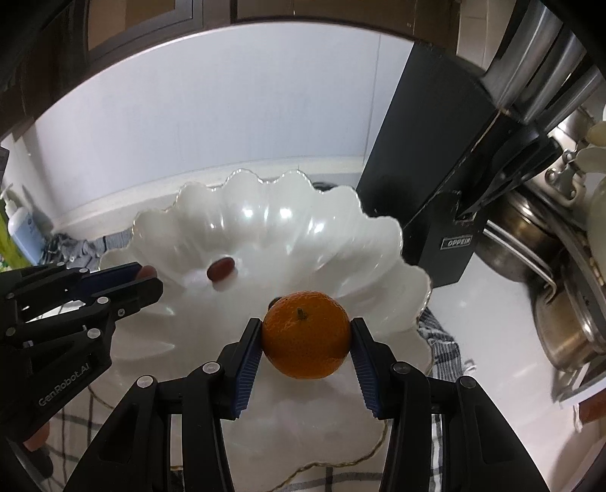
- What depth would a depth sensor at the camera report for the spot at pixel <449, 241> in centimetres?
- About 18.3 cm.
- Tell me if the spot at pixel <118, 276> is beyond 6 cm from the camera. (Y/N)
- Y.
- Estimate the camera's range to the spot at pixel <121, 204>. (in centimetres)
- About 26.3 cm.
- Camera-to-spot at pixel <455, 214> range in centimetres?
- About 16.5 cm.
